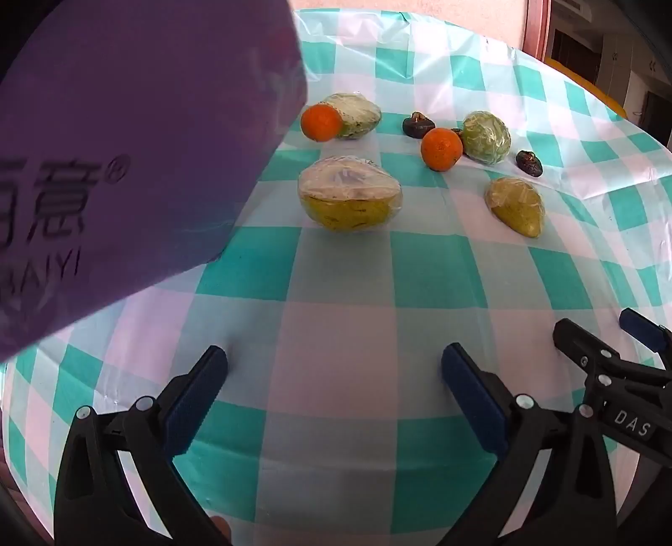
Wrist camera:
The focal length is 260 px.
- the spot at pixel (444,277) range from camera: 142 mm
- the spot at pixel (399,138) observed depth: 256 mm
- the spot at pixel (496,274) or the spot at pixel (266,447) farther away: the spot at pixel (496,274)
